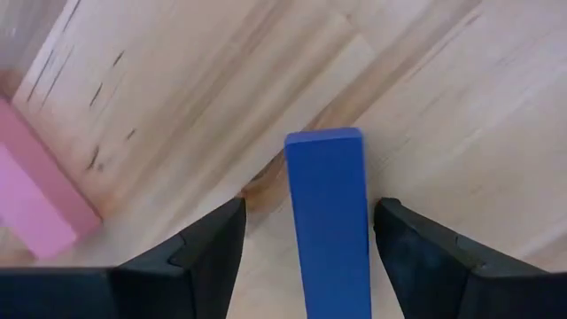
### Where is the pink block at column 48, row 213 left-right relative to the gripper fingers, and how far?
9.8 cm left

